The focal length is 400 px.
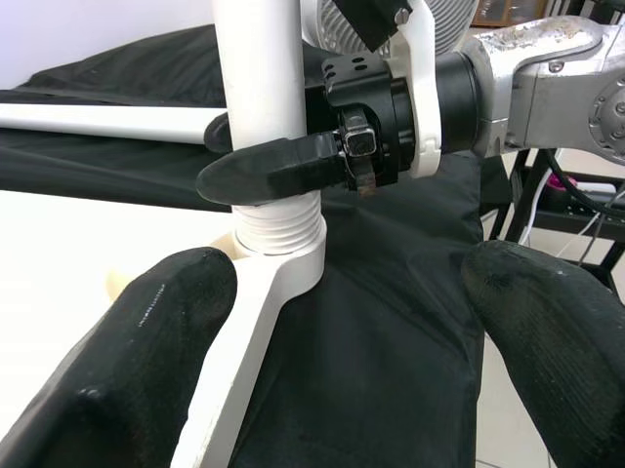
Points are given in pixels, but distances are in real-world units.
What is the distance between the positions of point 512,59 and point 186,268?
157 mm

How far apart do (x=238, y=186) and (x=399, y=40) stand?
3.46 inches

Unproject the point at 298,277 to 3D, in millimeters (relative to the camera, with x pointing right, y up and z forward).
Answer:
(-9, -23, 220)

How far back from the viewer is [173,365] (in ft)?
0.221

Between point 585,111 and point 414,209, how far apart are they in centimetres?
13.6

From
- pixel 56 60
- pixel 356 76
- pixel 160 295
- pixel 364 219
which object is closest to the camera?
pixel 160 295

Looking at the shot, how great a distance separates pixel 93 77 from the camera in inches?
23.63

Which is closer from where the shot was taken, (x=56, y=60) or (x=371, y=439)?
(x=371, y=439)

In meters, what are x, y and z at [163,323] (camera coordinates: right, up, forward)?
(-0.025, -0.015, 0.066)

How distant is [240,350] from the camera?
6.57 inches

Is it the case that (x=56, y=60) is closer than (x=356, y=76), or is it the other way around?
(x=356, y=76)

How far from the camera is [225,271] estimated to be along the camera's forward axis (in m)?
0.096

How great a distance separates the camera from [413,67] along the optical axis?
6.02 inches

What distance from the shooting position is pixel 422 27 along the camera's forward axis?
0.145 m

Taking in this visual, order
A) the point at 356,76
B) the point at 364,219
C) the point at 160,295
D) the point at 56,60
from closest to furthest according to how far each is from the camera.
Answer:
1. the point at 160,295
2. the point at 356,76
3. the point at 364,219
4. the point at 56,60

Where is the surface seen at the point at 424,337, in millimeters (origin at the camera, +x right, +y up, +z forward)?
(57, -54, 207)

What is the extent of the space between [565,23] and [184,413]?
0.203 meters

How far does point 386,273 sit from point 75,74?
610 mm

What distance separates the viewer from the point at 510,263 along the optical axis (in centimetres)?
8.3

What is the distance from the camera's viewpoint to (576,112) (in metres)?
0.167

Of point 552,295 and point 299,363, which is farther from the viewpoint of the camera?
point 299,363

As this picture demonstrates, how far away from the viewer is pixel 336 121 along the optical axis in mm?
186

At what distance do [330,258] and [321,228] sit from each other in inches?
1.67
